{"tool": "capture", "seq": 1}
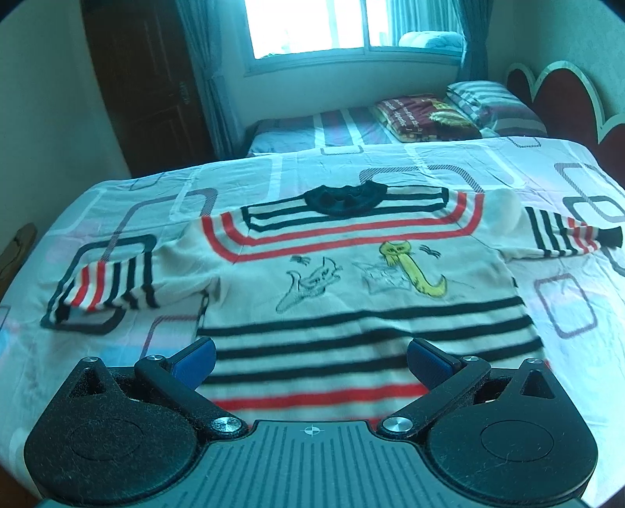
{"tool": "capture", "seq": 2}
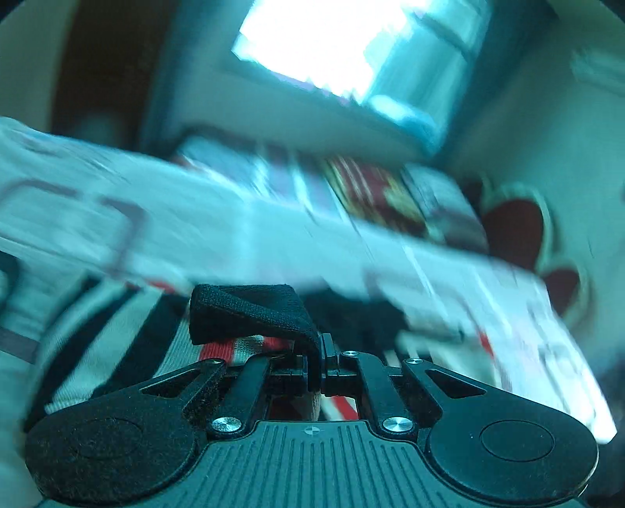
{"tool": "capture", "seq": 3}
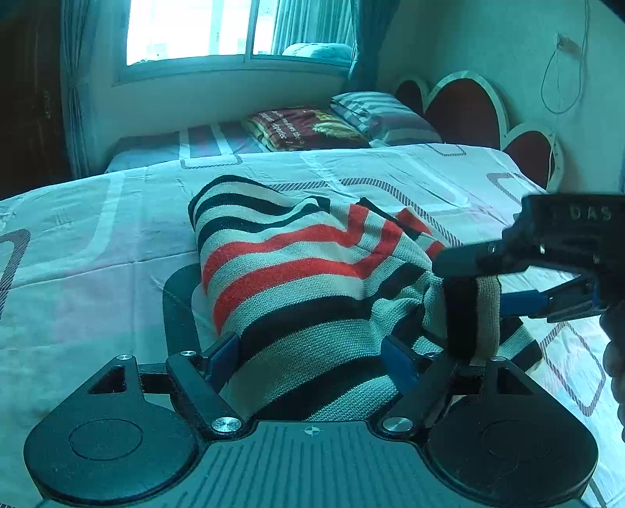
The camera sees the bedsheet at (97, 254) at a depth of 0.259 meters.
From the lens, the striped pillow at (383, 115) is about 1.381 meters away.
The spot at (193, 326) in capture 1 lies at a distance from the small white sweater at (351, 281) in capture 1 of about 0.227 meters.
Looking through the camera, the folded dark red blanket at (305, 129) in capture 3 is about 1.293 meters away.
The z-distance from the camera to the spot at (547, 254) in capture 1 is 0.371 meters.
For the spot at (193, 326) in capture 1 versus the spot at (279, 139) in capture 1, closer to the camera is the spot at (193, 326) in capture 1.
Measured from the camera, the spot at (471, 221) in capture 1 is 0.447 meters away.
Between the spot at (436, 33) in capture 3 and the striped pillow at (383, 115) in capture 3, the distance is 1.025 meters.
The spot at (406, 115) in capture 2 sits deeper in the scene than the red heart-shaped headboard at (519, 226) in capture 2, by 0.515 meters.
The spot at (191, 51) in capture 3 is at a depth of 1.405 meters.
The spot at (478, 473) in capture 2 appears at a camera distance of 0.041 meters.
